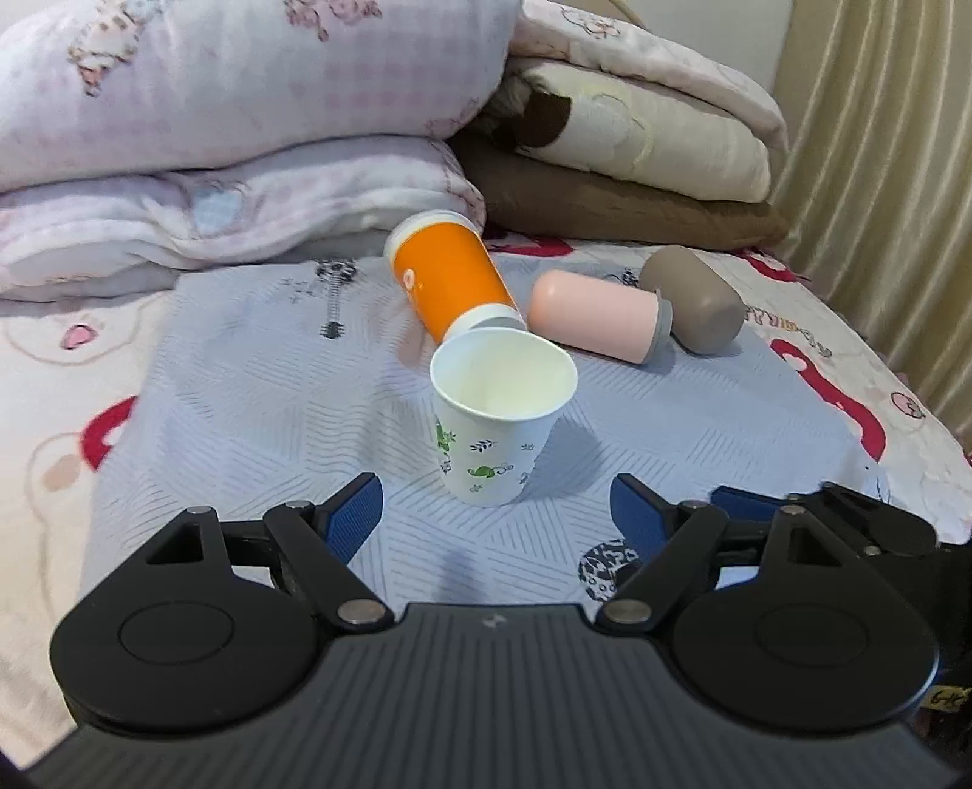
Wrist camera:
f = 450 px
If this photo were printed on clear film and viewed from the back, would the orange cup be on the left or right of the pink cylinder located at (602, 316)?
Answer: Right.
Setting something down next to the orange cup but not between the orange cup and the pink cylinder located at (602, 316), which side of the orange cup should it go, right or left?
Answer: Left.
